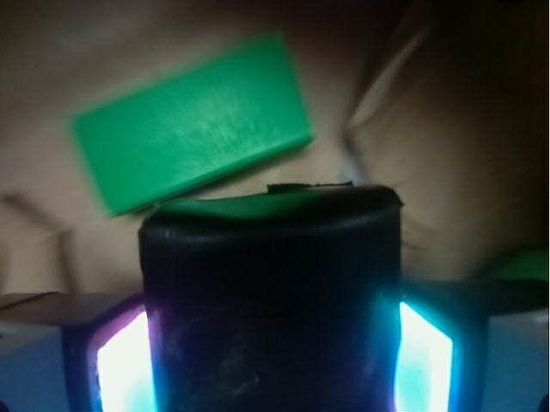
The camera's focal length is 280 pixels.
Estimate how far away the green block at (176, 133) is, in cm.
7.3
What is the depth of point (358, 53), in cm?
8.5
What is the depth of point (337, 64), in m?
0.085
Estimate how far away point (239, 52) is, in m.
0.072
